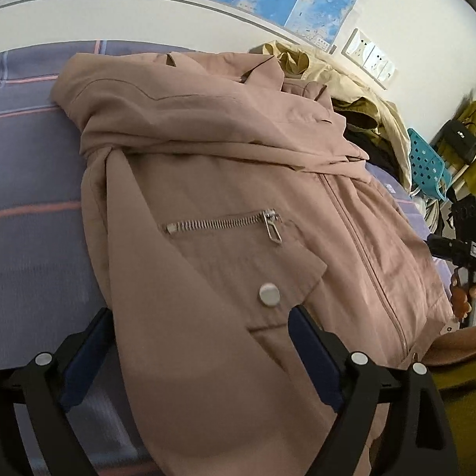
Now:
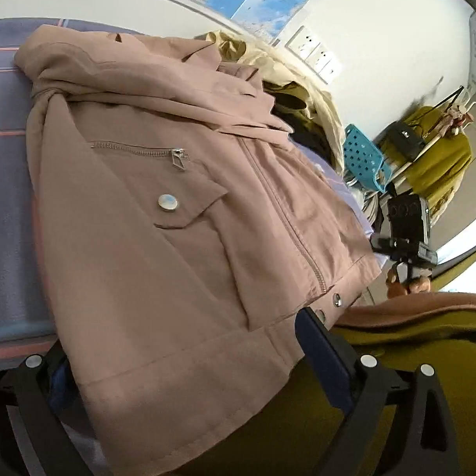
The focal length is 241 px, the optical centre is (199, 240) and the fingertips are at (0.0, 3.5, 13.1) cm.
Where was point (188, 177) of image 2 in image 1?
[285, 251]
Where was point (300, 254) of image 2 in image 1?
[387, 318]
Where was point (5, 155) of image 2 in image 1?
[59, 242]
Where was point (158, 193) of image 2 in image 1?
[257, 283]
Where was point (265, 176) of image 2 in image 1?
[352, 223]
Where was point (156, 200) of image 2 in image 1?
[257, 295]
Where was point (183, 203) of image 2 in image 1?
[284, 292]
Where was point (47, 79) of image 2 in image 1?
[98, 131]
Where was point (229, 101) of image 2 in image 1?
[307, 132]
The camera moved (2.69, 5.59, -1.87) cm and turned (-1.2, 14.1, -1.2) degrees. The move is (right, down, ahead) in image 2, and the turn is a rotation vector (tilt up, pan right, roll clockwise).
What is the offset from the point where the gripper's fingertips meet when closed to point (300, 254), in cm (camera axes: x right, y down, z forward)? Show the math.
In image 1: (387, 318)
Lens distortion: too large to triangulate
Depth ≈ 19.6 cm
Right of the camera ≈ 8.7 cm
Down from the camera ≈ 1.2 cm
Offset = (right, down, depth) - fingertips = (8.7, 1.2, 19.6) - (0.0, 3.5, 13.1) = (8.7, -2.3, 6.5) cm
Between the fingers? no
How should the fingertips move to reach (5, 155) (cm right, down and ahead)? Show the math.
In image 1: (59, 242)
Lens distortion: too large to triangulate
Depth ≈ 11.8 cm
Right of the camera ≈ -13.4 cm
Down from the camera ≈ -5.9 cm
Offset = (right, down, depth) - fingertips = (-13.4, -5.9, 11.8) - (0.0, 3.5, 13.1) = (-13.4, -9.4, -1.3) cm
Between the fingers? no
